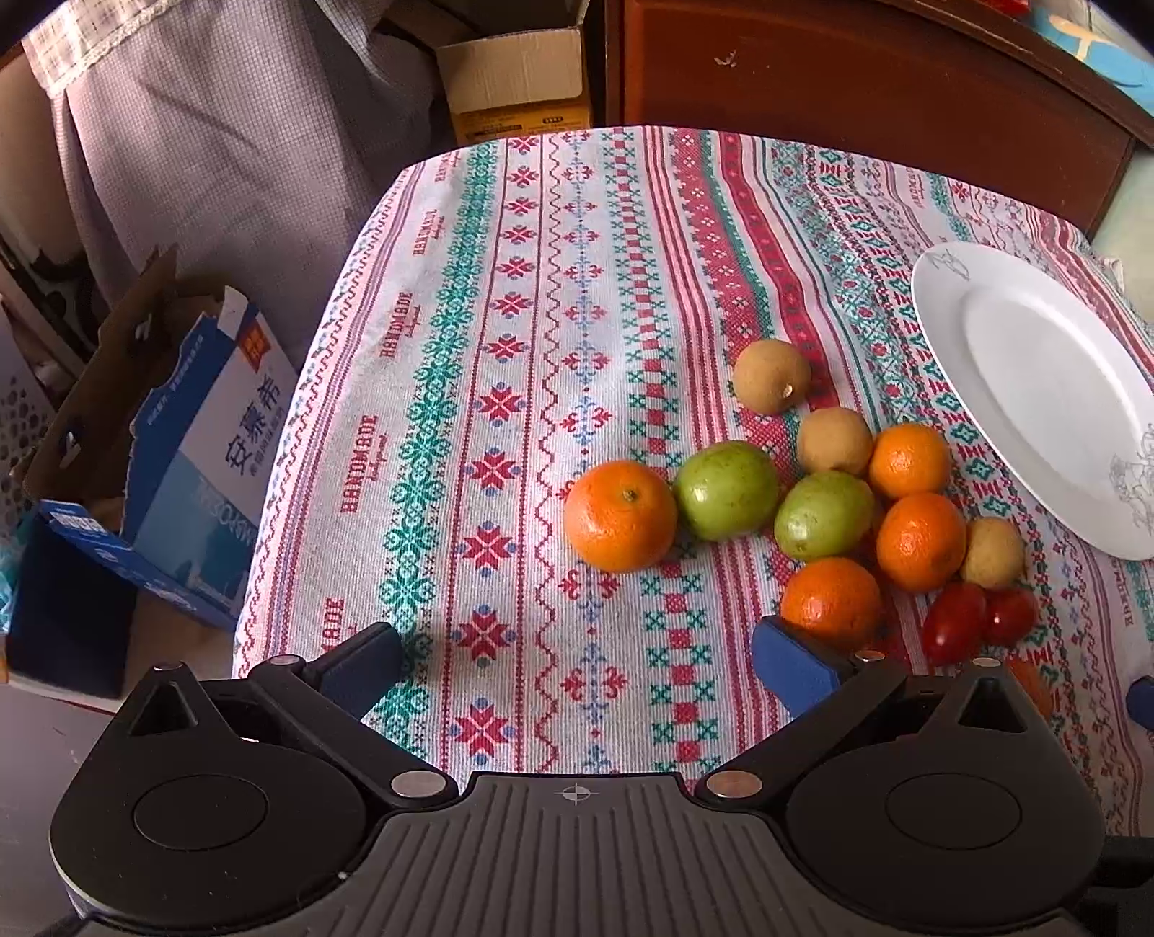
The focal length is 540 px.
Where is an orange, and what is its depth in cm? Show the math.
Location: (619, 509)
Edges: (564, 516), (676, 516)
Size in pixels = 676 - 564 = 112 px
True size ~ 3.2 cm
Distance = focal length * true size / size in pixels = 540 * 3.2 / 112 = 15.4 cm
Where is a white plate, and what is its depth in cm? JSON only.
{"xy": [1019, 346], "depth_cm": 21.0}
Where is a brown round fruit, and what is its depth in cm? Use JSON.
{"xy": [771, 372], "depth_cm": 17.9}
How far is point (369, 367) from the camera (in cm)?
20.7
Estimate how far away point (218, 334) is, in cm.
33.9
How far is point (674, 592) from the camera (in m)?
0.162
